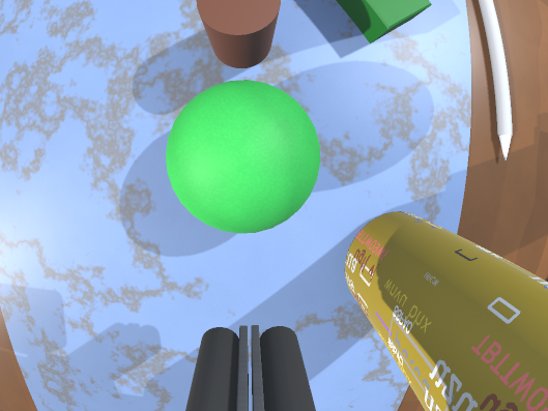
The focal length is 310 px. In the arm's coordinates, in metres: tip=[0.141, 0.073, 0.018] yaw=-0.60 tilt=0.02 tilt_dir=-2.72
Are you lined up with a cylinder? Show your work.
Cylinder: pixel (239, 15)
Going straight down, the gripper lands at: (249, 259)
Offset right in the picture ≈ -0.003 m
Offset up in the picture ≈ 0.098 m
Picture right, in the arm's axes = (cos(yaw), sin(yaw)) = (cos(-0.60), sin(-0.60)) = (0.825, -0.565)
Picture up, in the arm's axes = (-sin(yaw), cos(yaw)) = (0.565, 0.825)
Move = offset right × picture right + offset up × picture up = -0.003 × (0.825, -0.565) + 0.098 × (0.565, 0.825) = (0.053, 0.083) m
Target = tip + move = (0.141, 0.073) + (0.053, 0.083) = (0.194, 0.156) m
Distance to move = √(0.053² + 0.083²) = 0.098 m
Lined up (within 0.02 m)? 0.098 ≥ 0.02, so no
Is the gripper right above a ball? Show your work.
Ball: pixel (242, 156)
Going straight down, the gripper lands at: (249, 259)
Offset right in the picture ≈ -0.002 m
Offset up in the picture ≈ 0.051 m
Picture right, in the arm's axes = (cos(yaw), sin(yaw)) = (cos(-0.60), sin(-0.60)) = (0.825, -0.565)
Picture up, in the arm's axes = (-sin(yaw), cos(yaw)) = (0.565, 0.825)
Move = offset right × picture right + offset up × picture up = -0.002 × (0.825, -0.565) + 0.051 × (0.565, 0.825) = (0.027, 0.043) m
Target = tip + move = (0.141, 0.073) + (0.027, 0.043) = (0.168, 0.116) m
Distance to move = √(0.027² + 0.043²) = 0.051 m
Lined up (within 0.02 m)? 0.051 ≥ 0.02, so no
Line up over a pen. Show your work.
Pen: pixel (493, 52)
Going straight down, the gripper lands at: (249, 259)
Offset right in the picture ≈ 0.139 m
Offset up in the picture ≈ 0.116 m
Picture right, in the arm's axes = (cos(yaw), sin(yaw)) = (cos(-0.60), sin(-0.60)) = (0.825, -0.565)
Picture up, in the arm's axes = (-sin(yaw), cos(yaw)) = (0.565, 0.825)
Move = offset right × picture right + offset up × picture up = 0.139 × (0.825, -0.565) + 0.116 × (0.565, 0.825) = (0.180, 0.017) m
Target = tip + move = (0.141, 0.073) + (0.180, 0.017) = (0.321, 0.090) m
Distance to move = √(0.180² + 0.017²) = 0.181 m
Lined up before moving (within 0.02 m)? 0.181 ≥ 0.02, so no
